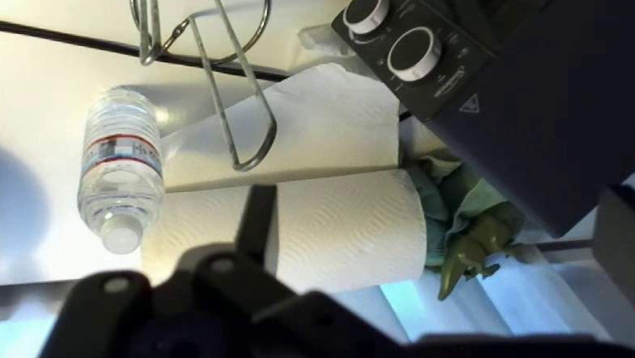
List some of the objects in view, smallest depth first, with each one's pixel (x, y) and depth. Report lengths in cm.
clear plastic water bottle: [121, 192], 43.1 cm
white paper towel roll: [341, 233], 59.1 cm
white paper towel roll: [331, 120], 63.6 cm
green toy: [492, 231], 71.0 cm

